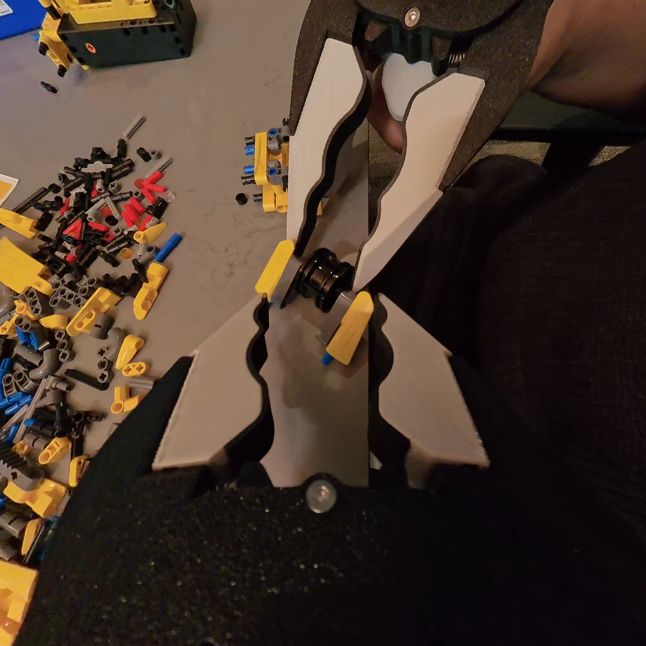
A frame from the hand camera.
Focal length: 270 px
In this photo, of point [385, 112] and point [632, 113], the one closer to the camera is point [385, 112].
The camera is separated from point [447, 423] by 70 millimetres.
The range from the camera to point [630, 436] is 128 millimetres.
From the lens, point [122, 196] is about 207 millimetres away.
Between point [479, 35] and point [275, 469], the one closer to the camera is point [479, 35].
